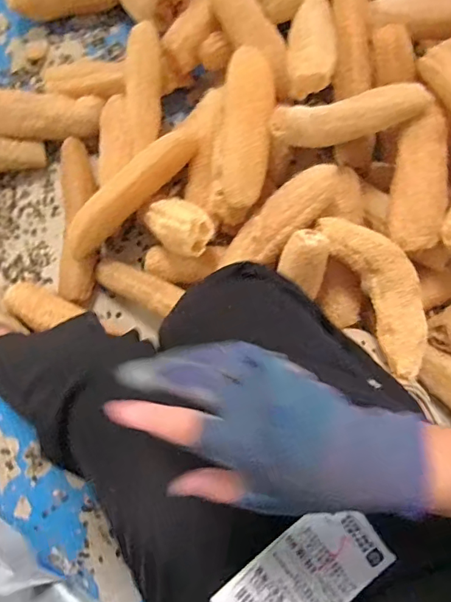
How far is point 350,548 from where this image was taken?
37.7cm

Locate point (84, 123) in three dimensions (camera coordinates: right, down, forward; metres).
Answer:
(-0.246, -0.310, 0.829)

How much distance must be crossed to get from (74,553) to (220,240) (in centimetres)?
54.1

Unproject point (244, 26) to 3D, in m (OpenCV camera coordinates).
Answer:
(0.030, -0.427, 0.737)

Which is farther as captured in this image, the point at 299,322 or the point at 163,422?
the point at 299,322

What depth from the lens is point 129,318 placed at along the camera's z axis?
0.799 m

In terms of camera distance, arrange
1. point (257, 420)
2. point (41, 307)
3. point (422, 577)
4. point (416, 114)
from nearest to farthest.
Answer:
point (257, 420) < point (422, 577) < point (416, 114) < point (41, 307)

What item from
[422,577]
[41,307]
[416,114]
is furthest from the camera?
[41,307]

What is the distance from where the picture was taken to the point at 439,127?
69.7 cm

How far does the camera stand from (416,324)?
27.15 inches

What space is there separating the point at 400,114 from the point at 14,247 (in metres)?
0.662

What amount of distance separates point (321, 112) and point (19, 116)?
0.517 m

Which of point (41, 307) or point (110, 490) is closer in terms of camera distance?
point (110, 490)

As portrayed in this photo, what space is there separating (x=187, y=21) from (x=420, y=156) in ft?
1.442

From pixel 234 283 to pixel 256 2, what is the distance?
0.544 meters

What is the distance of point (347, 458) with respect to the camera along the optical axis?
272mm

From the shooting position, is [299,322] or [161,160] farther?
[161,160]

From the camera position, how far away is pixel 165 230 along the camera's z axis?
0.696 meters

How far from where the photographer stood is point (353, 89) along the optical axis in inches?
28.42

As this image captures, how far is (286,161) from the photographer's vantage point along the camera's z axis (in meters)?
0.821

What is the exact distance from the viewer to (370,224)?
2.528 feet

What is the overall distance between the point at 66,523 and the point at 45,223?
0.506m

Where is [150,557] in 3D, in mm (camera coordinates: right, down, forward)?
(-61, 209, 383)
